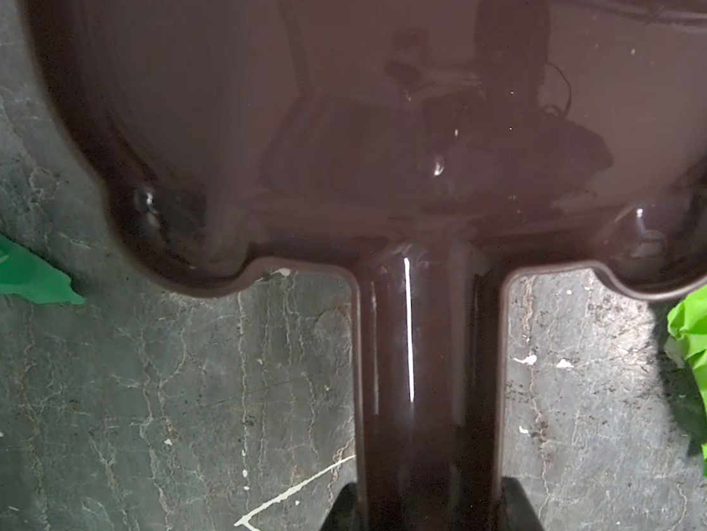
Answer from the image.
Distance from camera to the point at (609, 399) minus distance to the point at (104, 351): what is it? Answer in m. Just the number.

-0.050

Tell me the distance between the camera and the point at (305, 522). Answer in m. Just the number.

0.195

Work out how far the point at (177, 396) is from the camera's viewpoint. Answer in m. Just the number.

0.191

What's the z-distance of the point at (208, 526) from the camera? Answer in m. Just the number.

0.209

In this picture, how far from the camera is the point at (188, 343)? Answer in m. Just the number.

0.183

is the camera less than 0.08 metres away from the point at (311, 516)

no

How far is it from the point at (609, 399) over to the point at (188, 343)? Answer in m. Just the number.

0.163

